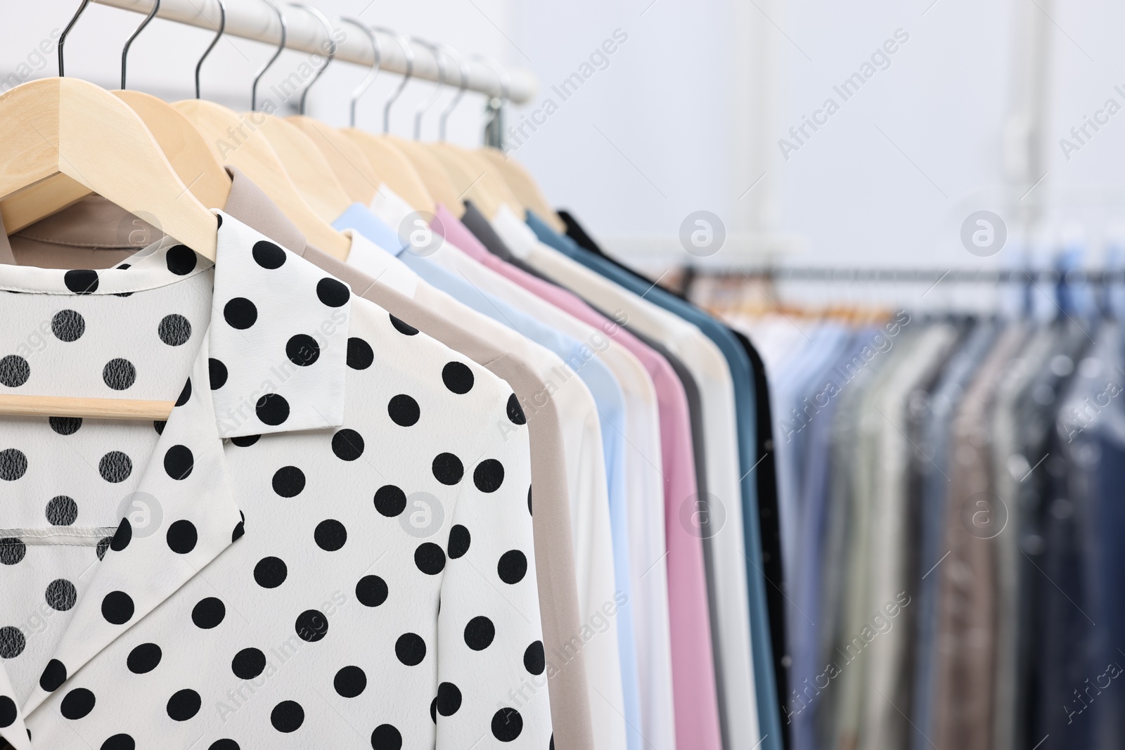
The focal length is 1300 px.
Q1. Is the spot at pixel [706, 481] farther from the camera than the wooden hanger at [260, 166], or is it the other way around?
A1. The spot at pixel [706, 481].

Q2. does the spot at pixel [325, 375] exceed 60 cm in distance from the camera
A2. Yes.

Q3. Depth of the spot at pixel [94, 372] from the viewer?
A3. 80.4 cm.

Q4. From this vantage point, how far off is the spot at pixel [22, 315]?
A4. 79.7 cm.

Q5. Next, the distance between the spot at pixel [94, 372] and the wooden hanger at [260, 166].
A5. 19.0 cm.

